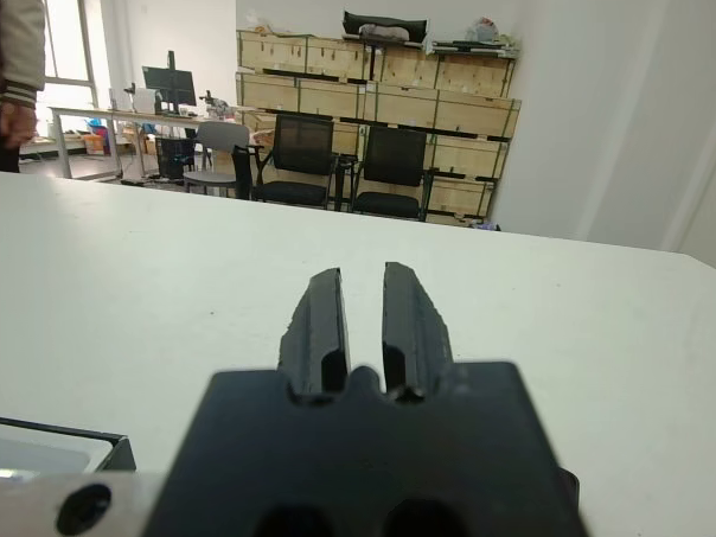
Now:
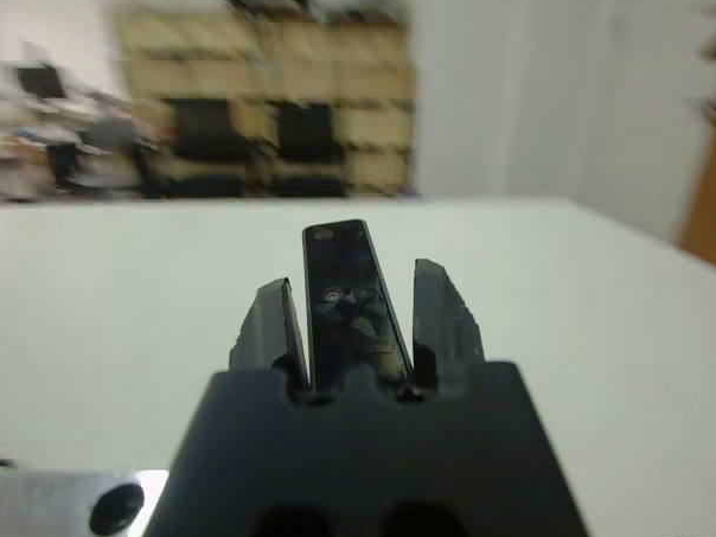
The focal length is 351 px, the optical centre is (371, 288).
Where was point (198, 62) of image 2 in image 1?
[306, 80]
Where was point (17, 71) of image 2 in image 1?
[143, 69]
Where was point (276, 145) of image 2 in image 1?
[365, 164]
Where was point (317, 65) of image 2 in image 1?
[416, 93]
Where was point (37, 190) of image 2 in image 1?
[143, 176]
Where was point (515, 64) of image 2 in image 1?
[624, 110]
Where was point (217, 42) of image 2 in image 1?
[327, 63]
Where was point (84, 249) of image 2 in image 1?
[199, 237]
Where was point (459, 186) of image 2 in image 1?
[542, 227]
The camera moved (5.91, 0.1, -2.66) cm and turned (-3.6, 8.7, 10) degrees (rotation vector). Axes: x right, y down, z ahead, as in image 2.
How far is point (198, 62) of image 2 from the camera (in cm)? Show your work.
Same point in image 1: (306, 80)
Lens distortion: small
Corrected for the turn = (306, 80) rotated by (3.6, -8.7, -10) degrees = (204, 58)
Shift in x = 204 − 198 = 6 px, too small to triangulate
Depth by eye ≈ 236.7 cm
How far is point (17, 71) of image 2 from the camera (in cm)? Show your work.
Same point in image 1: (143, 69)
Lens distortion: too large to triangulate
Depth by eye ≈ 247.9 cm
